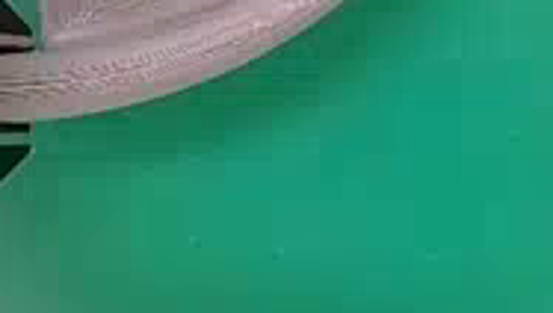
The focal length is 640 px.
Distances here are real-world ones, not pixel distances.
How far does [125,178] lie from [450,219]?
0.528ft

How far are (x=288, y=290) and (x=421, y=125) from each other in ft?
0.343

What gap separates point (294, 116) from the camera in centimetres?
31.3

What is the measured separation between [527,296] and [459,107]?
0.101m

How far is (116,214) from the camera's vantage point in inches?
12.51

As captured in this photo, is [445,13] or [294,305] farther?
[294,305]

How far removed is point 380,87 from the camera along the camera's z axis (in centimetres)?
31.0

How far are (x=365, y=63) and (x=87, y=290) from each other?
17.6cm

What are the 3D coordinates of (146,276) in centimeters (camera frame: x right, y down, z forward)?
(-6.4, 5.8, 32.2)

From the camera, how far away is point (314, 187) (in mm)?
317

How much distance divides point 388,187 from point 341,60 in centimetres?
6.7

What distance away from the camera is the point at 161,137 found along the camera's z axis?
12.32 inches

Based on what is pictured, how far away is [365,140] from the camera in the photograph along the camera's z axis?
314mm

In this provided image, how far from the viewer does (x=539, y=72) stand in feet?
1.002

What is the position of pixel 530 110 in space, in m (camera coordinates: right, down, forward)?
(0.124, -0.023, 0.309)

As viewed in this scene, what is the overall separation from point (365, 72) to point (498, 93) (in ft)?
0.216

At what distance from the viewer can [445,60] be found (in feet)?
1.008

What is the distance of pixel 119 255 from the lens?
1.052ft

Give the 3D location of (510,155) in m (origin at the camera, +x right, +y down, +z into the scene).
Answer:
(0.115, -0.001, 0.314)
